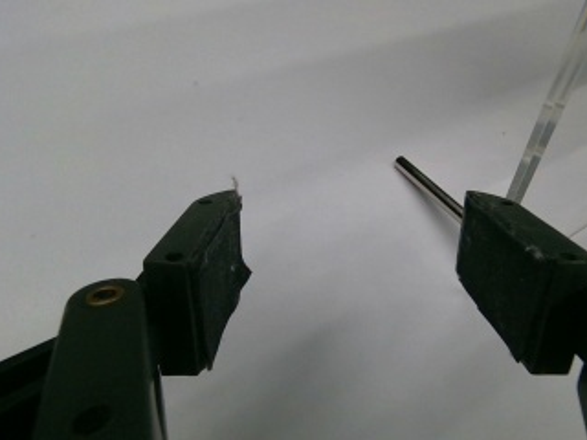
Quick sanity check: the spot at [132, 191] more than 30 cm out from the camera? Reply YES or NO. NO
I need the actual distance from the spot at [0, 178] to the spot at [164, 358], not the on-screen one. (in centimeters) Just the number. 13.5
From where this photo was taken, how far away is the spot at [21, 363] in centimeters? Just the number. 6.8
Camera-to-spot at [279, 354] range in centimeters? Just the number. 13.1
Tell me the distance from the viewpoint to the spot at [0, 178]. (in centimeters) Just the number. 16.7
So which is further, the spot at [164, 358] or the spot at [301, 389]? spot at [301, 389]
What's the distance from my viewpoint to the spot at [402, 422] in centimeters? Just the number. 12.1
